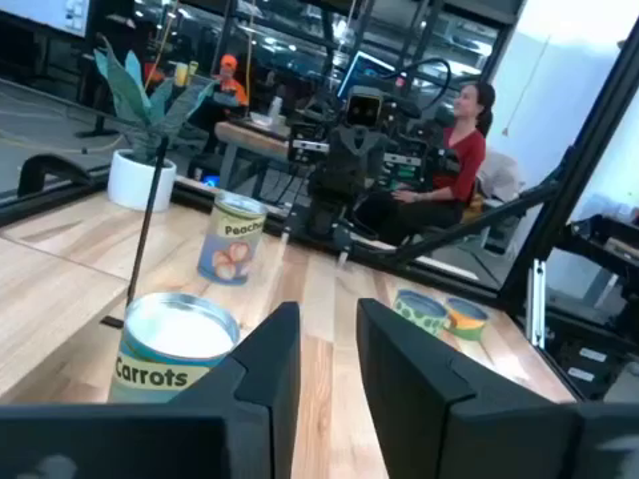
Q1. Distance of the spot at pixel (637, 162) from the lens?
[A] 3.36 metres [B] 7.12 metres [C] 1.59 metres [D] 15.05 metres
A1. [A]

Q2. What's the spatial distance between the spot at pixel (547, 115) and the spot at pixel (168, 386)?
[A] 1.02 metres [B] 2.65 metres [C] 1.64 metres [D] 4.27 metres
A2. [D]

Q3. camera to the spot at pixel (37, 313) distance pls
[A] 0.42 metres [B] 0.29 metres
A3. [B]

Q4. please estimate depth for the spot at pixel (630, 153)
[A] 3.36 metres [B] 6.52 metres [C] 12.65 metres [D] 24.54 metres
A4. [A]

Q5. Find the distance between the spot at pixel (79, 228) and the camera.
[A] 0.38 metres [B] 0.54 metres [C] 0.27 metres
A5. [B]

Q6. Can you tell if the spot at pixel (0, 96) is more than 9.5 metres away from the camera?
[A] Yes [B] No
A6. [B]

